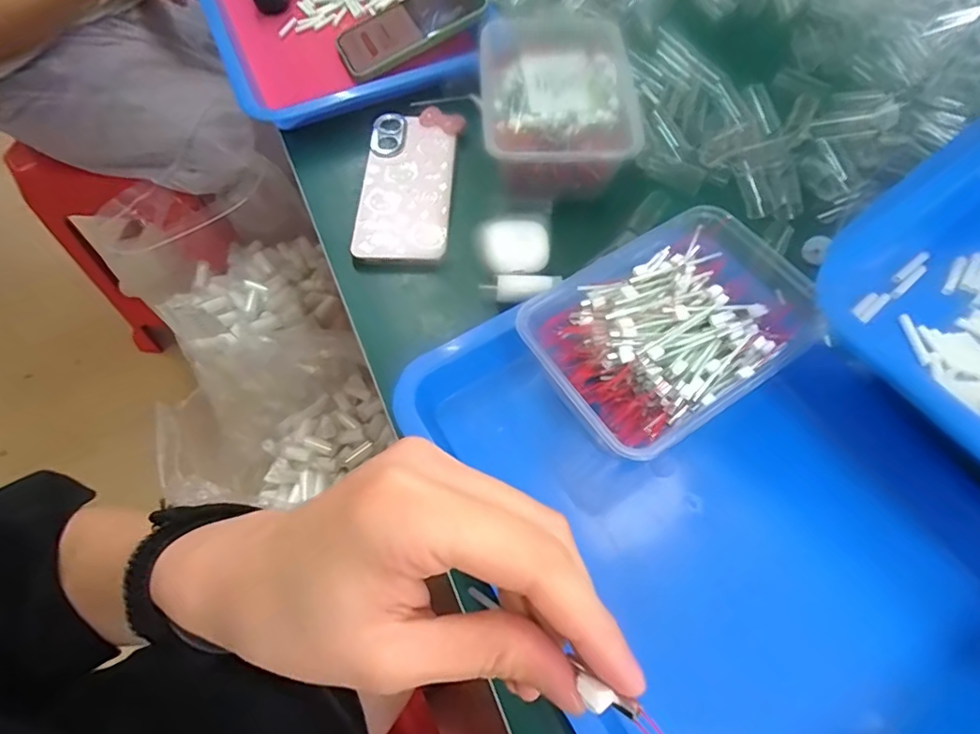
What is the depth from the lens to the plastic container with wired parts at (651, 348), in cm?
34.1
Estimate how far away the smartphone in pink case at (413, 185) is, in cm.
44.4
